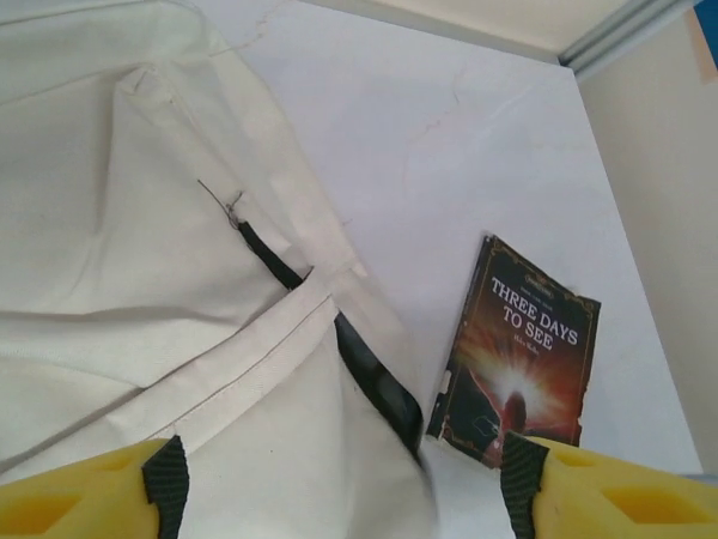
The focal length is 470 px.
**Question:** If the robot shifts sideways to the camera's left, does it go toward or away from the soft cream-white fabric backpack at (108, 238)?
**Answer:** toward

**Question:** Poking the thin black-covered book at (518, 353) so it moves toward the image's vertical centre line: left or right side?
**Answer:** right

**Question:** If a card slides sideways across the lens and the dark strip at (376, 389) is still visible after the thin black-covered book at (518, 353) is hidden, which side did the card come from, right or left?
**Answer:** right

